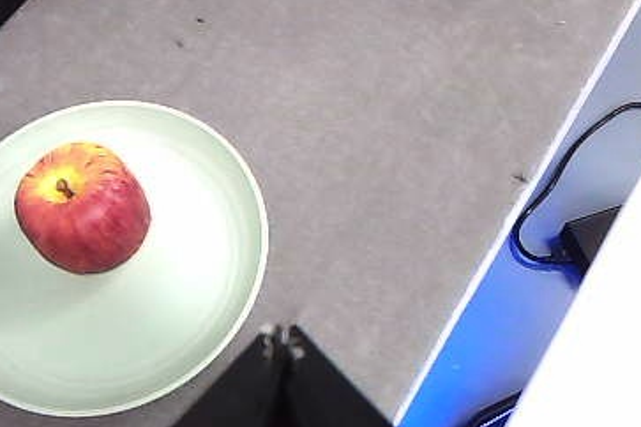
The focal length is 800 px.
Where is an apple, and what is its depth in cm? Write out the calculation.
Pixel: (83, 207)
Opposite edges: (36, 162), (131, 257)
Apparent size = √((131 − 36)² + (257 − 162)²) = 134 px
True size ≈ 7.7 cm
Distance from the camera = focal length × true size / apparent size = 800 × 7.7 / 134 = 46.0 cm
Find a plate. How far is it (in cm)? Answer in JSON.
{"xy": [147, 316], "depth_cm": 47.6}
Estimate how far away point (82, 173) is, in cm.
45.6
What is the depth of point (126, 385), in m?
0.454
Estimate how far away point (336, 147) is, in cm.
52.5
